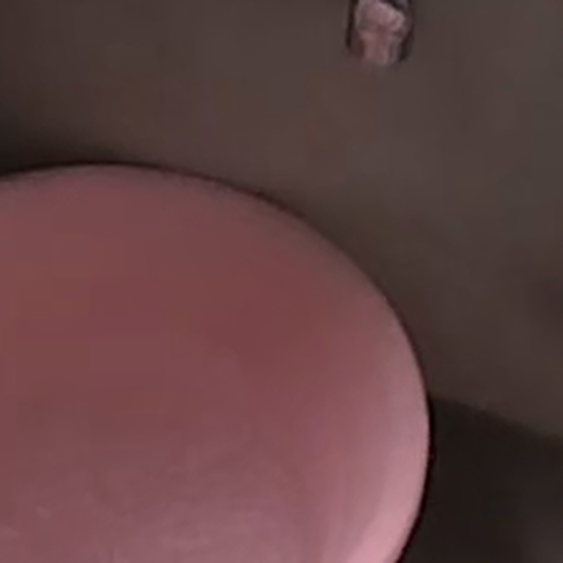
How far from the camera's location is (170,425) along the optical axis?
29.86 inches

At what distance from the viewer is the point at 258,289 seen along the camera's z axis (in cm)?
79.6

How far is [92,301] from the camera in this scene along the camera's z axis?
769 millimetres

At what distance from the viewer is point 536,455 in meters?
0.774

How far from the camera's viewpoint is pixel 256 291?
2.609ft

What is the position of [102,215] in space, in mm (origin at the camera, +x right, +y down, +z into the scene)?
(-98, -36, 792)

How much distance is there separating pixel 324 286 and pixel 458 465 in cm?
12.1

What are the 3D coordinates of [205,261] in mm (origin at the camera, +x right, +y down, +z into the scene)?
(-41, -11, 797)

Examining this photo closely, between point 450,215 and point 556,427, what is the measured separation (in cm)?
13.6

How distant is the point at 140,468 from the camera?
745 millimetres

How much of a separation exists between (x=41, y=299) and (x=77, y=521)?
0.118 m

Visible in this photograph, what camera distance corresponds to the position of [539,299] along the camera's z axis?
2.485 ft

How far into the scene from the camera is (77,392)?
0.751m

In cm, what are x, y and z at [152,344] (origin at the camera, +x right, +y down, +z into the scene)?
(-6.8, 3.3, 77.1)

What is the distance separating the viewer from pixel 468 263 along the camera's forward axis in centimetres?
76.4

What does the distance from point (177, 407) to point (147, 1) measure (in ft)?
0.692
